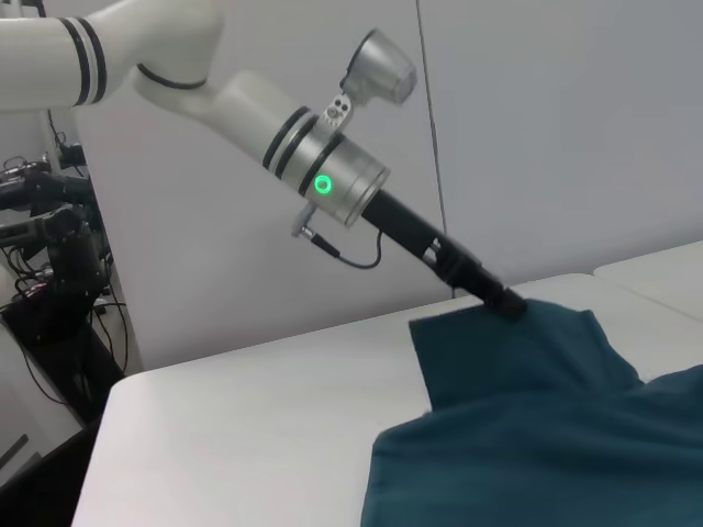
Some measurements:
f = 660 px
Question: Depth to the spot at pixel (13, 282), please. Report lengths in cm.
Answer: approximately 160.1 centimetres

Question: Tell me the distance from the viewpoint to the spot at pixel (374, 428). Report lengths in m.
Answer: approximately 0.573 metres

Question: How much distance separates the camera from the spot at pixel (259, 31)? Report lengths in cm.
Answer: approximately 74.7 centimetres

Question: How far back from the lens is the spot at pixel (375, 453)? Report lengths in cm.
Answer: approximately 52.6 centimetres

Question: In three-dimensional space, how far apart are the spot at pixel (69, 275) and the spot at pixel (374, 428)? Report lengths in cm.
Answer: approximately 110.0 centimetres

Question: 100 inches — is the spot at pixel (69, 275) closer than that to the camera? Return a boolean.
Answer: true

